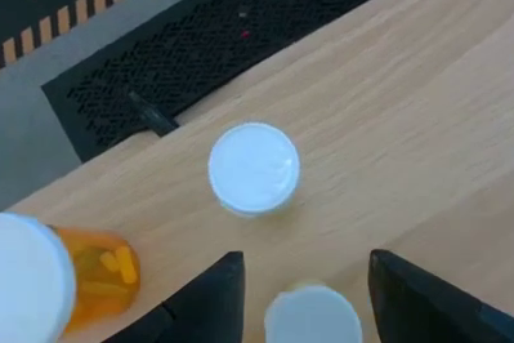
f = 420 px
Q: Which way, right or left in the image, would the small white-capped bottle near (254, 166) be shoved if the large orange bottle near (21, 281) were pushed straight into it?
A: Right
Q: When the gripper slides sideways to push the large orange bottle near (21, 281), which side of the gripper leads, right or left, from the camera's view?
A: Left
